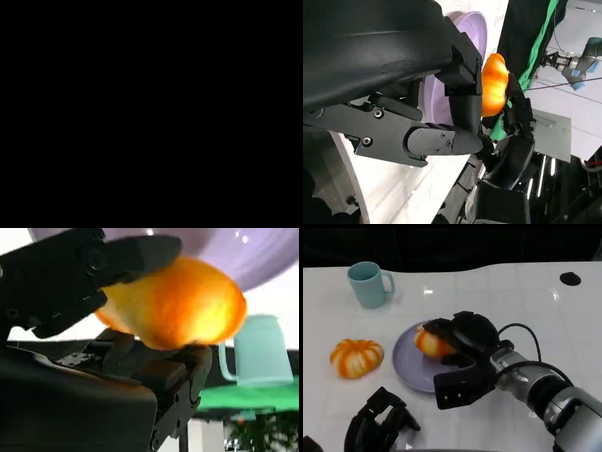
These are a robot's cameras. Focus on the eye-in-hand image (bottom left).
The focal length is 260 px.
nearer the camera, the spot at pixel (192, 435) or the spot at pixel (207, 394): the spot at pixel (207, 394)
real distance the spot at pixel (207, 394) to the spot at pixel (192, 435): 154.2 cm
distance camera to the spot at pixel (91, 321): 40.4 cm
